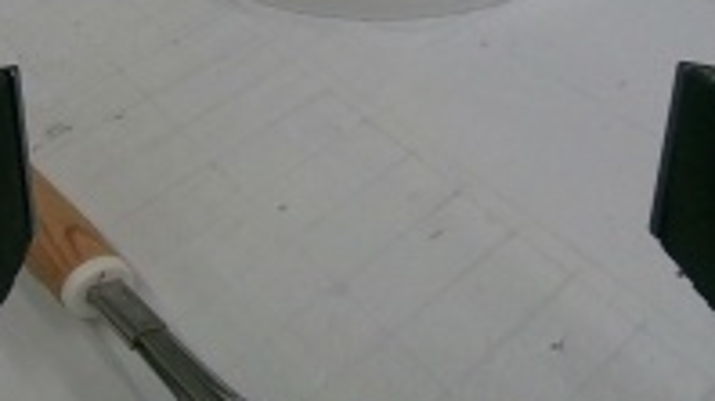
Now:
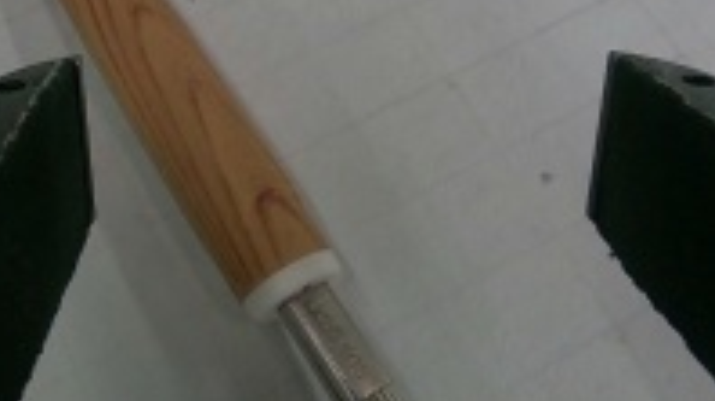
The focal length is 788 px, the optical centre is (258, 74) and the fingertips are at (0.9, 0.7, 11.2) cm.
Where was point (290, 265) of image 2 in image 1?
[88, 262]
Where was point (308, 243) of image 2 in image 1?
[101, 251]
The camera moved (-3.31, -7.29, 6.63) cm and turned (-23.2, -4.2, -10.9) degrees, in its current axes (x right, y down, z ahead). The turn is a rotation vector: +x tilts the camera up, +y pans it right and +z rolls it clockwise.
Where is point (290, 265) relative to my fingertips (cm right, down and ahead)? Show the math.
In image 1: (88, 262)
Lens distortion: small
Corrected for the turn = (88, 262) rotated by (23.2, 4.2, 10.9) degrees = (147, -90)
Disparity in y = -90 - 265 = -355 px
Pixels from centre = -90 - 74 = -164 px
Depth = (focal length × move down - pixels from centre × move ahead) / disparity = (788 × (-7.29) - (-164) × 6.63) / (-355) = (-5744.52 - (-1087.32)) / (-355) = -4657.2 / (-355) = 13.1 cm
Right of the camera = (x - centre x) × depth / focal length = (290 - 258) × 13.1 / 788 = 0.5 cm
Down from the camera = (y - centre y) × depth / focal length = (265 - 74) × 13.1 / 788 = 3.2 cm
From the fingertips = (right, down, depth) - fingertips = (0.5, 3.2, 13.1) - (0.9, 0.7, 11.2) = (-0.4, 2.5, 1.9) cm
If I closed now, would that point be between the fingertips? no
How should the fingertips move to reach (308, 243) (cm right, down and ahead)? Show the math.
In image 1: (101, 251)
Lens distortion: small
Corrected for the turn = (101, 251) rotated by (23.2, 4.2, 10.9) degrees = (161, -98)
Disparity in y = -98 - 243 = -341 px
Pixels from centre = -98 - 74 = -172 px
Depth = (focal length × move down - pixels from centre × move ahead) / disparity = (788 × (-7.29) - (-172) × 6.63) / (-341) = (-5744.52 - (-1140.36)) / (-341) = -4604.16 / (-341) = 13.5 cm
Right of the camera = (x - centre x) × depth / focal length = (308 - 258) × 13.5 / 788 = 0.9 cm
Down from the camera = (y - centre y) × depth / focal length = (243 - 74) × 13.5 / 788 = 2.9 cm
From the fingertips = (right, down, depth) - fingertips = (0.9, 2.9, 13.5) - (0.9, 0.7, 11.2) = (0.0, 2.2, 2.3) cm
If I closed now, would that point be between the fingertips? no
